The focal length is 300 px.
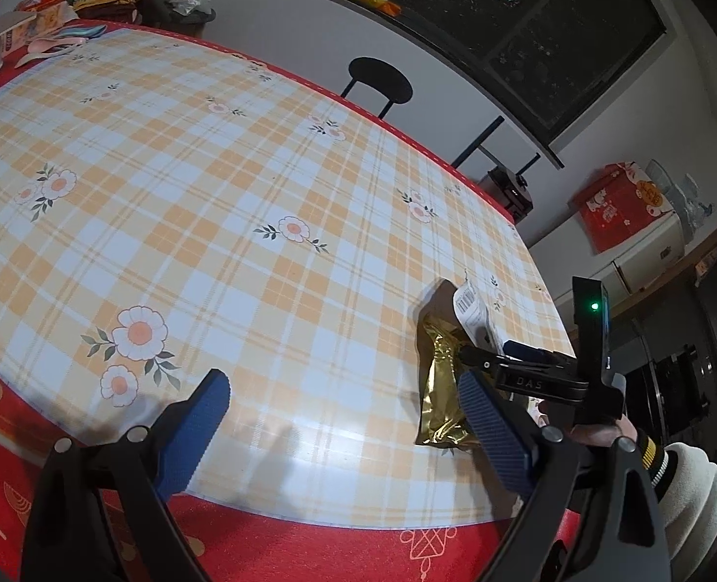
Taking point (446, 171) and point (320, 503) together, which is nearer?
point (320, 503)

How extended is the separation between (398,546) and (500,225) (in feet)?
1.96

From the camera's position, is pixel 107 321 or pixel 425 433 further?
pixel 425 433

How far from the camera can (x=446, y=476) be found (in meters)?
0.22

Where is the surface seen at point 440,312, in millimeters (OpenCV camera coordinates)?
(90, 23, 325)

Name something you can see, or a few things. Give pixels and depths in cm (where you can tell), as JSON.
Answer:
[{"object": "white card", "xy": [472, 314], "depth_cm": 27.9}, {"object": "red box", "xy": [621, 204]}, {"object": "gold wrapper", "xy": [440, 387], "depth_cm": 25.1}, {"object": "black stool", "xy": [380, 82], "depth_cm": 86.3}]

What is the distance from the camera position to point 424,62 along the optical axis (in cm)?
100.0

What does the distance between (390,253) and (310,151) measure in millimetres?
168

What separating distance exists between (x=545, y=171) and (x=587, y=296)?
1690 millimetres

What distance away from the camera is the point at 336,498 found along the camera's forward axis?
171mm

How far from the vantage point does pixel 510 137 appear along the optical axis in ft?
4.18

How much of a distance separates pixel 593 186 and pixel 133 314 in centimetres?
210.2

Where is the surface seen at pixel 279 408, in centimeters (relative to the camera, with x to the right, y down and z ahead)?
(-5.3, 7.9, 18.6)

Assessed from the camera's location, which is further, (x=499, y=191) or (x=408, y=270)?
(x=499, y=191)

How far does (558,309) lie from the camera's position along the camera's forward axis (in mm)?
1488

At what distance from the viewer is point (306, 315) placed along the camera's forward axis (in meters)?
0.23

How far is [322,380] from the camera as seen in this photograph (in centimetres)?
21.4

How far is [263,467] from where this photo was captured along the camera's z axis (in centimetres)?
16.0
